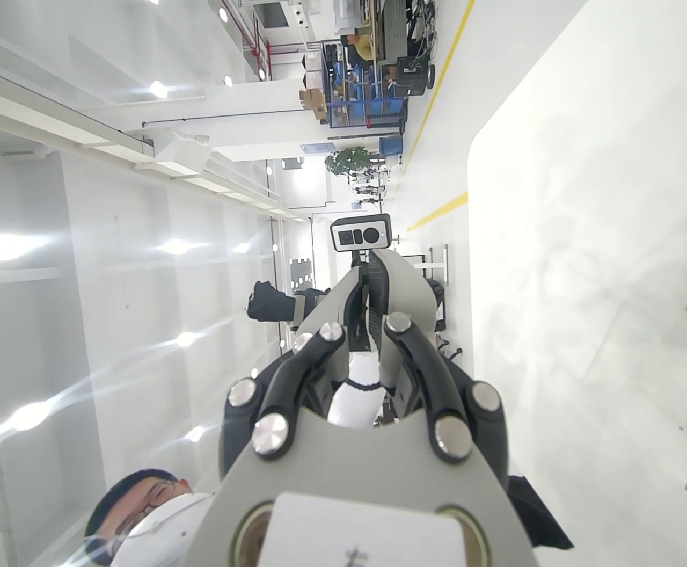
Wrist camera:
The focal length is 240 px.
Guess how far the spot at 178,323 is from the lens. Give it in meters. Looks like 4.313 m.
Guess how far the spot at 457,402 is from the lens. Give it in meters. Looks like 0.063 m.
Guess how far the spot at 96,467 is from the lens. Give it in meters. Looks like 3.061 m.
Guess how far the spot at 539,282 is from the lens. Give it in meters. Looks like 0.313 m.
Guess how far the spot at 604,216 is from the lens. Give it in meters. Looks like 0.225 m.
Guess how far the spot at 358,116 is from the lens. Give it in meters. Looks like 4.686 m.
